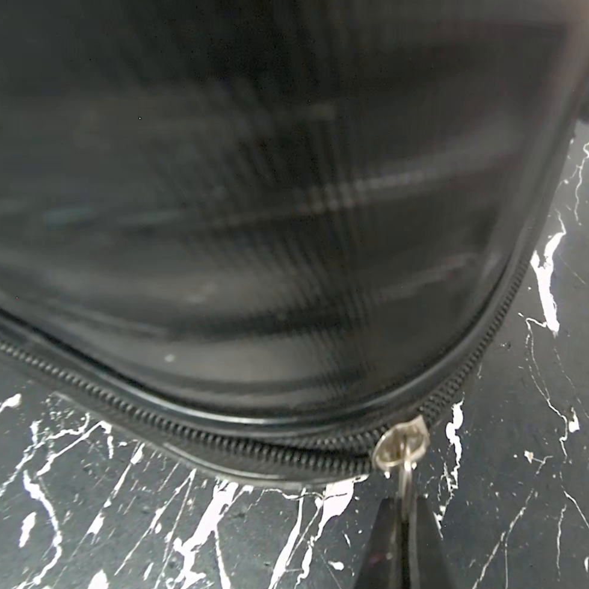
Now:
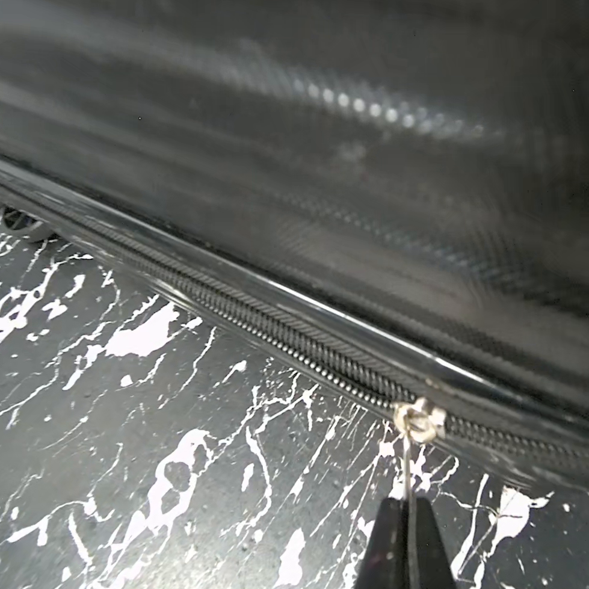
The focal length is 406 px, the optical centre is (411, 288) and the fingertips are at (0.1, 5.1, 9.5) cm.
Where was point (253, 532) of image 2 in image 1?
out of view
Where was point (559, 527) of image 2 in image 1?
[380, 494]
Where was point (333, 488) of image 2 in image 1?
[141, 515]
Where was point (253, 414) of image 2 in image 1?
[33, 455]
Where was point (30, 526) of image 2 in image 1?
out of view
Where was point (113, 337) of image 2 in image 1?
out of view
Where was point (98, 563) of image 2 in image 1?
out of view
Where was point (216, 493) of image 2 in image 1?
out of view
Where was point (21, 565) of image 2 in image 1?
out of view
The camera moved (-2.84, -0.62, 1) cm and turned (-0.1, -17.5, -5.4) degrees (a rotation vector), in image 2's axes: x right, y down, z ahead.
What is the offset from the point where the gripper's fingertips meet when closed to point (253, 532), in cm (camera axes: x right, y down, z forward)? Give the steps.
Same point in image 1: out of view, so can't triangulate
Depth: about 18.2 cm
Right of the camera: about -7.1 cm
Down from the camera: about 10.2 cm
From the fingertips = (right, down, depth) - fingertips = (-7.1, 10.2, 18.2) - (0.1, 5.1, 9.5) = (-7.2, 5.1, 8.7) cm
Would closing now pinch that exact spot? no
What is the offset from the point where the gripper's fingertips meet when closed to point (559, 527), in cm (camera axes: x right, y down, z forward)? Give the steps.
Same point in image 1: (380, 494)
Lens distortion: small
With the camera's turn undone = (380, 494) rotated by (0.1, 17.5, 5.4) degrees = (486, 499)
Parallax in x = 486 - 559 = -73 px
Pixels from centre = 486 - 411 = 75 px
Depth = (focal length * move right - pixels from centre * move ahead) / parallax = (406 * (-2.84) - 75 * 1) / (-73) = (-1153.04 - 75) / (-73) = -1228.04 / (-73) = 16.8 cm
Right of the camera: about 6.1 cm
Down from the camera: about 9.3 cm
From the fingertips = (right, down, depth) - fingertips = (6.1, 9.3, 16.8) - (0.1, 5.1, 9.5) = (6.0, 4.2, 7.3) cm
Would closing now pinch that exact spot? no
